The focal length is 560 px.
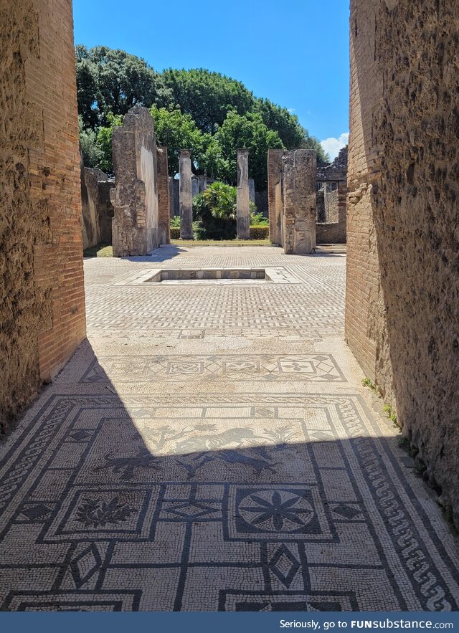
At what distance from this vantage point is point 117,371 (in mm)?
4332

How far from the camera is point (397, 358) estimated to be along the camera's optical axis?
127 inches

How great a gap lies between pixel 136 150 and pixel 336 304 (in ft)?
29.6

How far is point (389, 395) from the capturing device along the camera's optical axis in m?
3.46

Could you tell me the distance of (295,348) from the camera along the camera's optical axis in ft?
16.3

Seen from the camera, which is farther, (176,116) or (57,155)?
(176,116)

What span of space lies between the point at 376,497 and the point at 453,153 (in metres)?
1.51

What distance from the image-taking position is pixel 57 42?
170 inches

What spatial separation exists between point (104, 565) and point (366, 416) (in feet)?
6.34

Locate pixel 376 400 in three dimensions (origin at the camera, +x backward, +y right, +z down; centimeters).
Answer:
(-367, 97, 55)

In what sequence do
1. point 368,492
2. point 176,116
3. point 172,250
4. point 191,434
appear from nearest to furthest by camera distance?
1. point 368,492
2. point 191,434
3. point 172,250
4. point 176,116

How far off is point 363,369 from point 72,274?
99.5 inches

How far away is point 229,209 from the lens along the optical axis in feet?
79.8

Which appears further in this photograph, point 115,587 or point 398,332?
point 398,332

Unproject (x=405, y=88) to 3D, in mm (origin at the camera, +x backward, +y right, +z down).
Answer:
(-2881, 913, -1182)

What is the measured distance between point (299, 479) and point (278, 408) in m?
0.93

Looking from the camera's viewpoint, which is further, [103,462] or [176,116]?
[176,116]

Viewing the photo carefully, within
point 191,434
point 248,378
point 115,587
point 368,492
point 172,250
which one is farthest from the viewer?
point 172,250

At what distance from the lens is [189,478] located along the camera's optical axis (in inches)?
106

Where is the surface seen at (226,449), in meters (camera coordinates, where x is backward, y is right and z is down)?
(-2.99, -0.01, 0.72)

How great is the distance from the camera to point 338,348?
489cm

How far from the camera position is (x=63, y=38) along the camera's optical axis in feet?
14.6

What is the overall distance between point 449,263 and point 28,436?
2.41 meters
